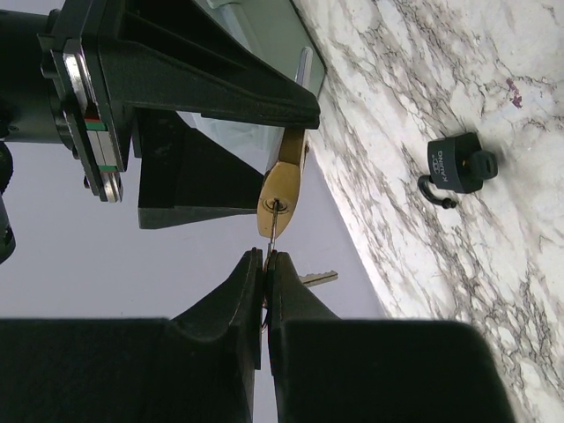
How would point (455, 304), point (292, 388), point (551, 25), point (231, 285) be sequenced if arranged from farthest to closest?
point (455, 304)
point (551, 25)
point (231, 285)
point (292, 388)

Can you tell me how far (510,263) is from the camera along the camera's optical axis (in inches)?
13.54

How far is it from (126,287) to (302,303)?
685 mm

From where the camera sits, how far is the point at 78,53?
112mm

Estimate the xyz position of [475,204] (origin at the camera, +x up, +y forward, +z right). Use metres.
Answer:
(0.011, 0.359, 0.199)

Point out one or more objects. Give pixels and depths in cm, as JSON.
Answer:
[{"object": "key", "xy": [273, 231], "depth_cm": 15.6}, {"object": "small black padlock", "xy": [458, 164], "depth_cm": 32.1}]

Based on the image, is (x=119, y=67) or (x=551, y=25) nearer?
(x=119, y=67)

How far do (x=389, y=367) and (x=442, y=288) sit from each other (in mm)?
505

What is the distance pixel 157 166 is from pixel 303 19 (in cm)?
48.4

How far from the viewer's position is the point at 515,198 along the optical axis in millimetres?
310

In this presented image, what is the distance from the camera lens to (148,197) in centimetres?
17.7

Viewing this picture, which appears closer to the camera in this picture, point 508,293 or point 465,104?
point 465,104

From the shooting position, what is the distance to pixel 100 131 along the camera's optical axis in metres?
0.13

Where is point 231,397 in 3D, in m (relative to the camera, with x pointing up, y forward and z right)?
(-0.033, 0.063, -0.010)

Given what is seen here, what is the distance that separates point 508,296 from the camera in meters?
0.36

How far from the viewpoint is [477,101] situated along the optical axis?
0.31m

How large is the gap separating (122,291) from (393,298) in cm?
52.9

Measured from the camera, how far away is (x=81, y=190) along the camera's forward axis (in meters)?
0.68
